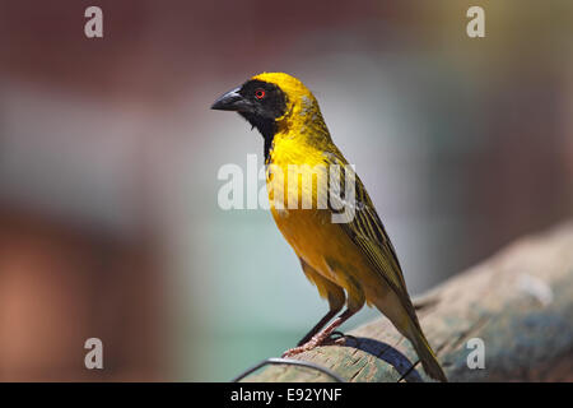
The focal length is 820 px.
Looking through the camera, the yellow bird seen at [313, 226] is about 30.1cm away.
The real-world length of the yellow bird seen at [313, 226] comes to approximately 13.0cm.
